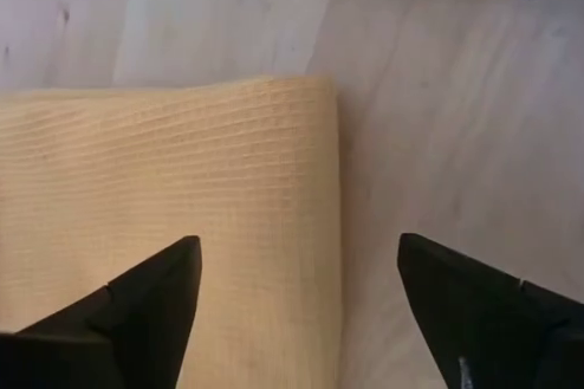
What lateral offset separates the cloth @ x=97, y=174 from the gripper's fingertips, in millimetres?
left 84

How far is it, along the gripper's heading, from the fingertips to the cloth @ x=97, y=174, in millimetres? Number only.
64

